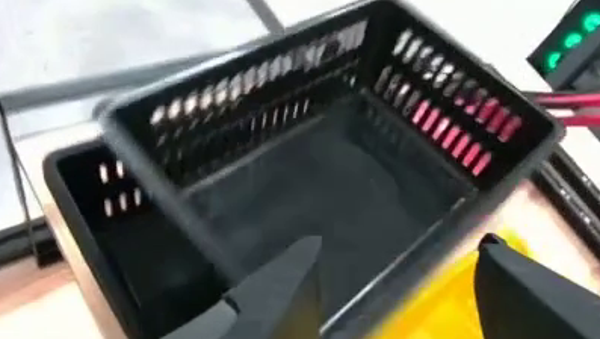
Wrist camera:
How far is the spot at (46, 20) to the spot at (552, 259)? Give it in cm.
165.4 centimetres
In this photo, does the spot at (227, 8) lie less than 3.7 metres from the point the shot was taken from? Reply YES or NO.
YES
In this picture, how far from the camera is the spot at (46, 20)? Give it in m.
1.647 metres
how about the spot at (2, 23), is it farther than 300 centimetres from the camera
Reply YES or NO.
NO
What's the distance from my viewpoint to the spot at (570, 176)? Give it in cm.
61.1 centimetres
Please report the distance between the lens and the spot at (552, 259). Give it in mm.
531 millimetres
